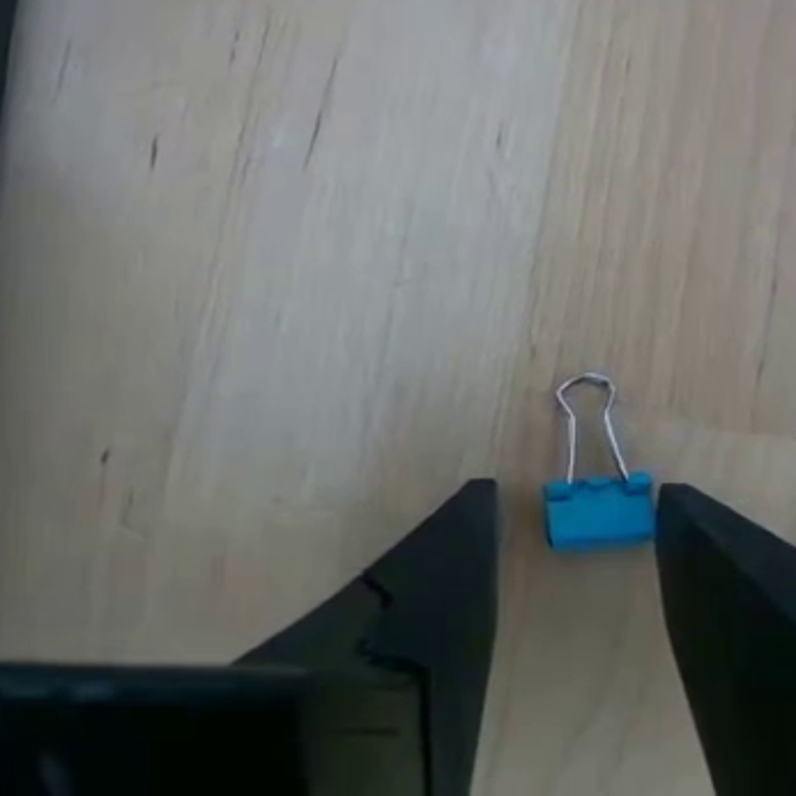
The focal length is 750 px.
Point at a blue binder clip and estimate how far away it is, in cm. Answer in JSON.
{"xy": [601, 507], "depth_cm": 10.6}
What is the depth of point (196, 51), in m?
0.107
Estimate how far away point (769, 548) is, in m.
0.082
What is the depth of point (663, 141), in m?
0.110
